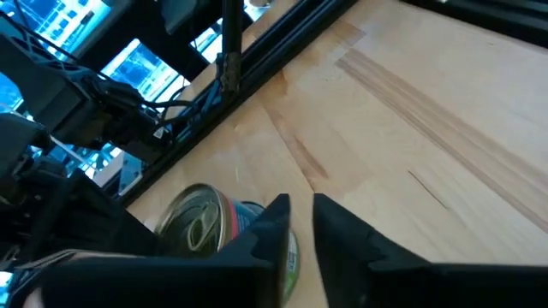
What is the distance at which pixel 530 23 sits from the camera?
0.637ft

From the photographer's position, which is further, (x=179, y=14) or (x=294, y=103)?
(x=179, y=14)

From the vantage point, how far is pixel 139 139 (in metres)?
0.364

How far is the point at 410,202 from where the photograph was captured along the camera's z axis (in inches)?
7.34

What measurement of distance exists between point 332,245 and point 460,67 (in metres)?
0.208

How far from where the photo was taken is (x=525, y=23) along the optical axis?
196 millimetres

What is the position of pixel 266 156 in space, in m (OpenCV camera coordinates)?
(-0.010, 0.000, 0.292)

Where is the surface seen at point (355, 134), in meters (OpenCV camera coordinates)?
(0.069, -0.019, 0.240)

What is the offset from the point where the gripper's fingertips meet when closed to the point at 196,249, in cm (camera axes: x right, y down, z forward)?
(-6.2, 4.1, 7.0)

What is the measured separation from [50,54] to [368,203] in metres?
0.368

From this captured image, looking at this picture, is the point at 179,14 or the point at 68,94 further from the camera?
the point at 179,14

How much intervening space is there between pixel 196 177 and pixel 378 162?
225 millimetres

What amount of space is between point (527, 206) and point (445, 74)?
11.5cm

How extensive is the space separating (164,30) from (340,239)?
0.633m

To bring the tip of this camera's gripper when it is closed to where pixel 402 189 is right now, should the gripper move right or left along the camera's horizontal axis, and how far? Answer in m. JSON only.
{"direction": "right", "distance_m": 0.079}

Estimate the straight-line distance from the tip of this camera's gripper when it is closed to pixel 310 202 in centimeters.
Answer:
12.6

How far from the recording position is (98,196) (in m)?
0.185

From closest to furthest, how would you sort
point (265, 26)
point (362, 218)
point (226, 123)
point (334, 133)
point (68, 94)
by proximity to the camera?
point (362, 218), point (334, 133), point (68, 94), point (226, 123), point (265, 26)

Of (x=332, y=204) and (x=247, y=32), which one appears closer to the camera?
(x=332, y=204)

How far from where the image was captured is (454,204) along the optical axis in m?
0.171

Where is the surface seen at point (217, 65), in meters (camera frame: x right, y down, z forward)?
(-0.073, -0.111, 0.338)

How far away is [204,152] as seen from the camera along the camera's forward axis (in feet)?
1.196

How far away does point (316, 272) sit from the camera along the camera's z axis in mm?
201

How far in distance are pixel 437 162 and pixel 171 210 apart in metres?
0.192

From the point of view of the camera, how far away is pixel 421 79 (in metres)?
0.228

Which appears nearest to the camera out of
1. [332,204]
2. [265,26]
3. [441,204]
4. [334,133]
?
[332,204]

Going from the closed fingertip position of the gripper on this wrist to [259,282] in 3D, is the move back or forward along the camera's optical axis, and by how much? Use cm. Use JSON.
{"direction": "back", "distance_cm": 7.5}
